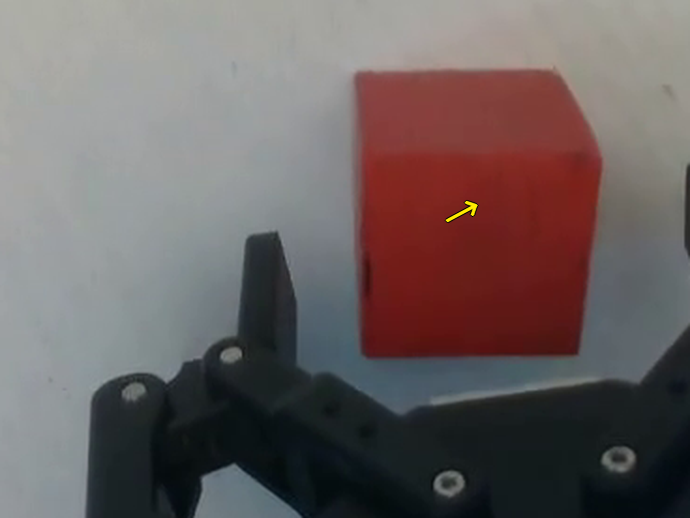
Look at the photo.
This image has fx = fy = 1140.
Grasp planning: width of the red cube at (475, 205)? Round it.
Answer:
about 5cm
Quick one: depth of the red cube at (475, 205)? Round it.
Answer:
about 23cm
